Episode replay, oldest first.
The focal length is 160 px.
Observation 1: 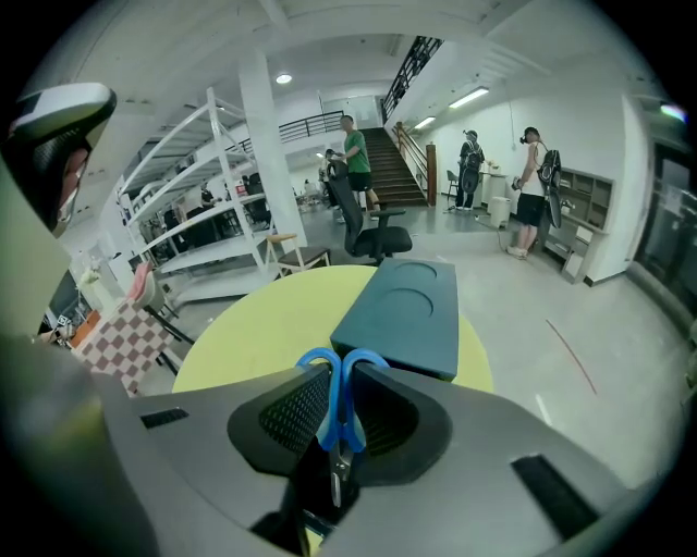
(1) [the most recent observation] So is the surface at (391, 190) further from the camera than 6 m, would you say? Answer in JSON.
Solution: {"value": false}
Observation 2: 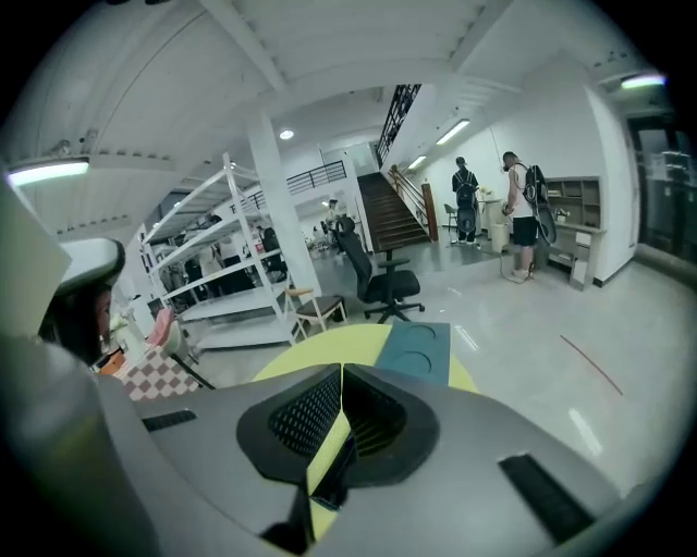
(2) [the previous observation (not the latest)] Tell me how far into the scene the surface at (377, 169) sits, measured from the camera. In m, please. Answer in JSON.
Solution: {"value_m": 3.40}
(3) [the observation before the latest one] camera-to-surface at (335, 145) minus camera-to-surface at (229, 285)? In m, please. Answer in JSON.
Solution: {"value_m": 2.88}
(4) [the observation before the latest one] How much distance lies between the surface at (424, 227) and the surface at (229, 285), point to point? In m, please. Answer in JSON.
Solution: {"value_m": 2.40}
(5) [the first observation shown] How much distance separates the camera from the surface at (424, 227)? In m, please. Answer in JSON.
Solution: {"value_m": 1.85}
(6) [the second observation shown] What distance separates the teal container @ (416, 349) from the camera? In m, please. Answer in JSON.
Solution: {"value_m": 0.32}
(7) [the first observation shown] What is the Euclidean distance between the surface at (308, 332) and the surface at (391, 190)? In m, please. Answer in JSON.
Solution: {"value_m": 3.63}
